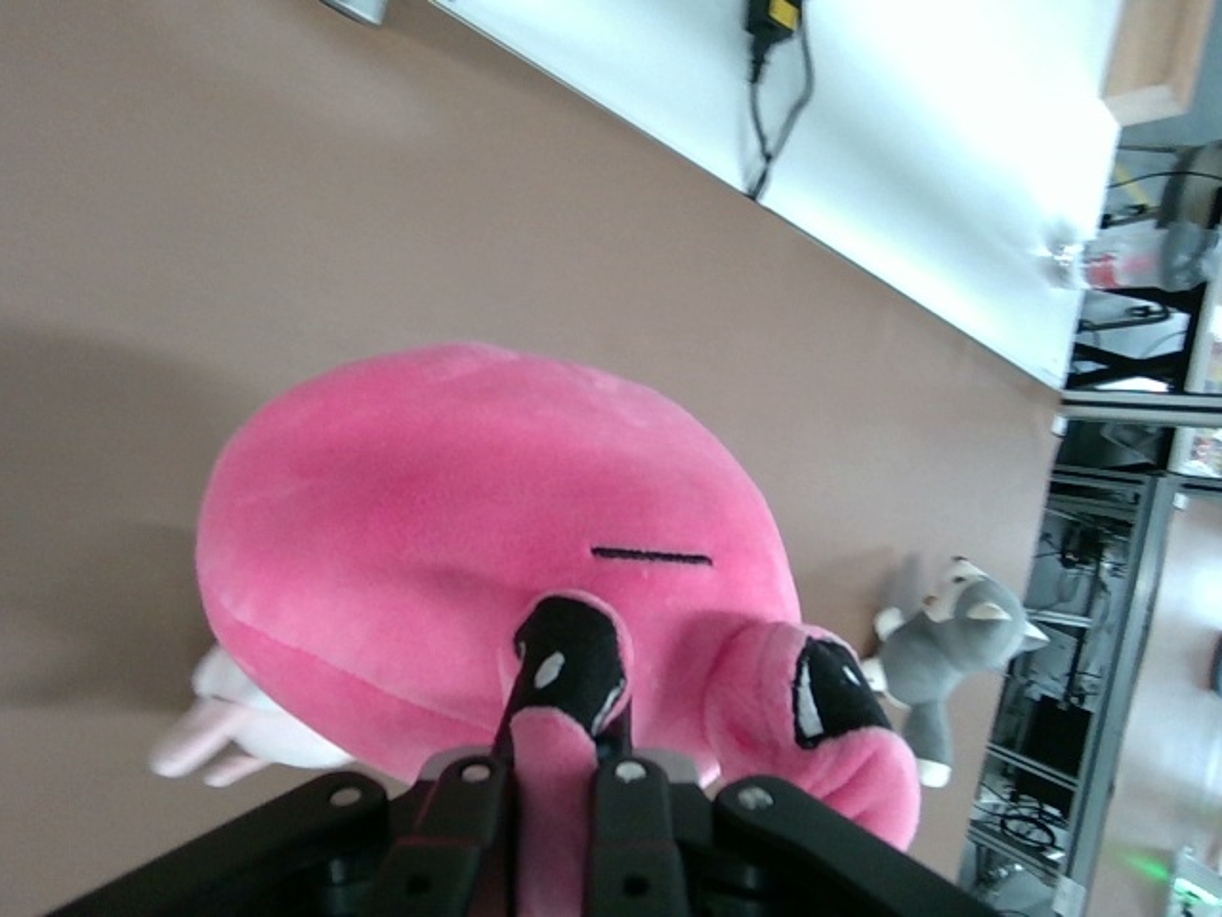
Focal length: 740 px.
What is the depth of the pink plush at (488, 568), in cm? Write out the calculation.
Actual size ~ 15.5 cm
Endpoints: (199, 529), (799, 610)
Apparent size = sqrt((799 - 199)**2 + (610 - 529)**2) = 605 px
Distance from the camera = focal length * actual size / apparent size = 740 * 15.5 / 605 = 19.0 cm
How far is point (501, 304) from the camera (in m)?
0.579
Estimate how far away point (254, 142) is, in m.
0.463
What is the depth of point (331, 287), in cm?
50.1
